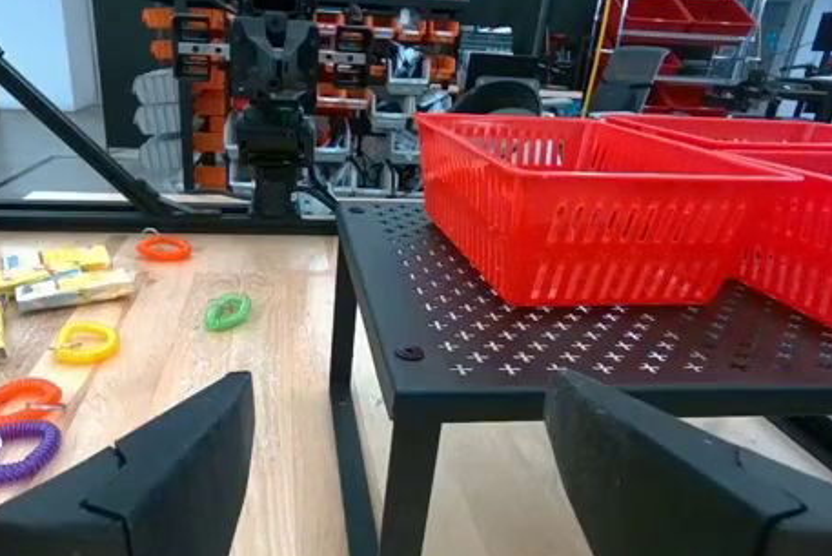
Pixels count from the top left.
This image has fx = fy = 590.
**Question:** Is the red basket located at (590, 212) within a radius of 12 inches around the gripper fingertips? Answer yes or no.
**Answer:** yes

